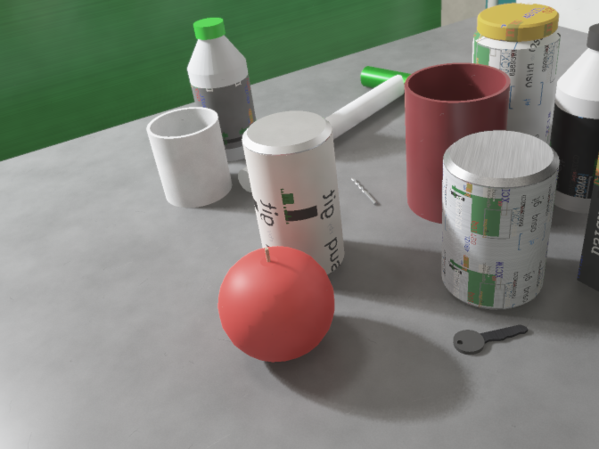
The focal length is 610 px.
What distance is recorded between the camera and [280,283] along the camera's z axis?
38.4 cm

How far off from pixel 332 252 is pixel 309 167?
0.08 metres

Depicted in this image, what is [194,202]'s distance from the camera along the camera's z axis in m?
0.60

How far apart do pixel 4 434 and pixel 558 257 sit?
416mm

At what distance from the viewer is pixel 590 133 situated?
0.48m

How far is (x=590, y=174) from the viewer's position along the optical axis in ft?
1.63

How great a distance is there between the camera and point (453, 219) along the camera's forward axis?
414 millimetres

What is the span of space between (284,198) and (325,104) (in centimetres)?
36.0

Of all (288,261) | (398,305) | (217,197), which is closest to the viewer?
(288,261)

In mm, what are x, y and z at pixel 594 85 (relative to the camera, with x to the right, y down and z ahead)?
(226, -106, 465)

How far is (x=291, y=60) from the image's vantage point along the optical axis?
1.05m

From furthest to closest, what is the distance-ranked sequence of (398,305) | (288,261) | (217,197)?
1. (217,197)
2. (398,305)
3. (288,261)

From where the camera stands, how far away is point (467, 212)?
0.40m

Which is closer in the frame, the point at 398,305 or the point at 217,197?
the point at 398,305

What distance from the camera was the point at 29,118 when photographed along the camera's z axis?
890mm

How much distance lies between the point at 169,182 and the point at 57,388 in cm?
23.2

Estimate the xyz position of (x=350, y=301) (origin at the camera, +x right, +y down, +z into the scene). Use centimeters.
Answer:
(3.9, 5.9, 46.4)

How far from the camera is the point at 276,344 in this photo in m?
0.39

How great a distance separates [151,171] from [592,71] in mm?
446

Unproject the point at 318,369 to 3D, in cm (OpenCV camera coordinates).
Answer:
(1.3, 9.8, 41.3)

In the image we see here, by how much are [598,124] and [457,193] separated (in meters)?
0.16
